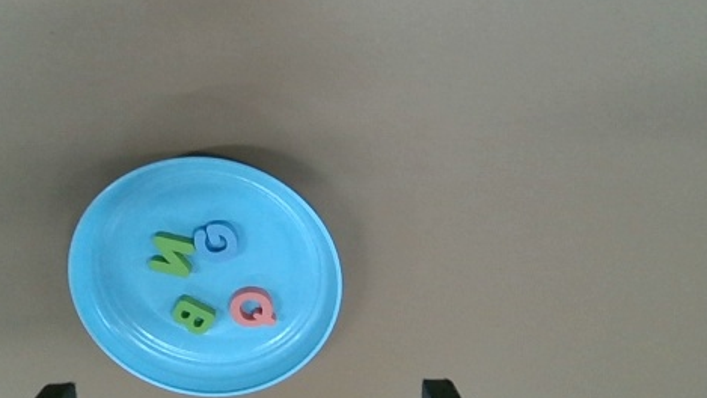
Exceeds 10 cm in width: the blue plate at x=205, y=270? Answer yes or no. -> yes
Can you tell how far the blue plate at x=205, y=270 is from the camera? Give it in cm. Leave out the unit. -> 44.3
